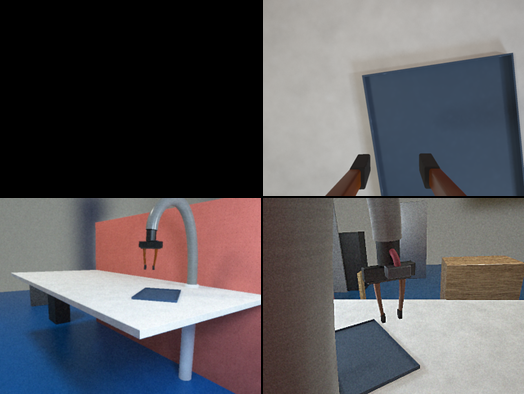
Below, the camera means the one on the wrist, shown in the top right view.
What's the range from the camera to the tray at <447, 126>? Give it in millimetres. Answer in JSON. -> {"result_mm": 262}
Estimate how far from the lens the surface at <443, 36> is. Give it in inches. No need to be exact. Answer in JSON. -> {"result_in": 10}
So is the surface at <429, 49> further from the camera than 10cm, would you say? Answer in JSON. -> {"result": true}
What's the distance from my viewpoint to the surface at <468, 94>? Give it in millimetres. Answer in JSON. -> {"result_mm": 258}
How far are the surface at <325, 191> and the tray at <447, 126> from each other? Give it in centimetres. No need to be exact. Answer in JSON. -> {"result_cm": 21}
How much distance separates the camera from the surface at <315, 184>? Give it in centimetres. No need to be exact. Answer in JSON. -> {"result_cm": 27}
